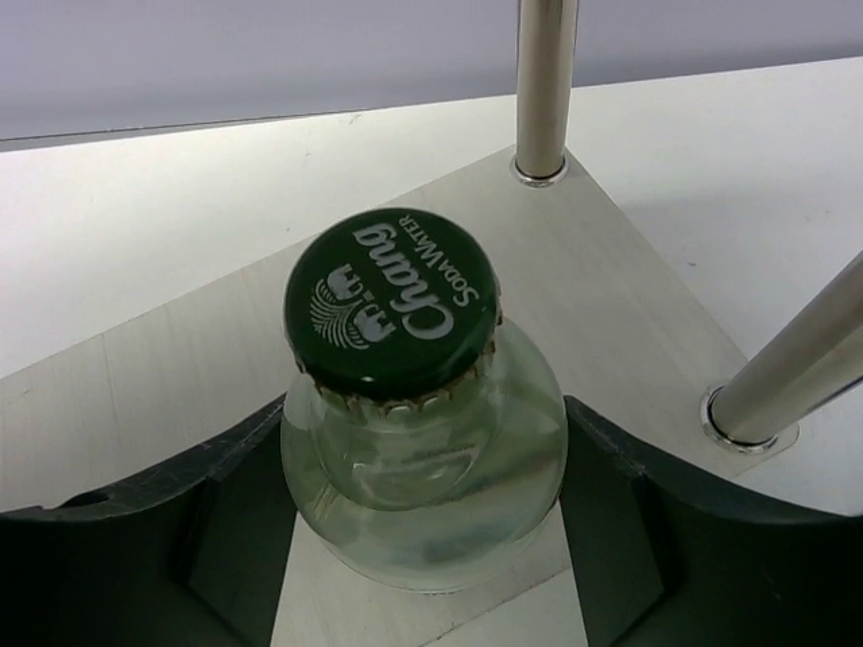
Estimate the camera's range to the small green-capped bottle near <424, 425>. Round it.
around 4 inches

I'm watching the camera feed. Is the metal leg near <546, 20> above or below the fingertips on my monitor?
above

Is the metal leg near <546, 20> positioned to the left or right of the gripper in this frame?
right

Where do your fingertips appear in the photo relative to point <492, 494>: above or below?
above

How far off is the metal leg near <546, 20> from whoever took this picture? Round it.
around 8 inches

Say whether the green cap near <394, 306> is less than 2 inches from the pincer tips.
no

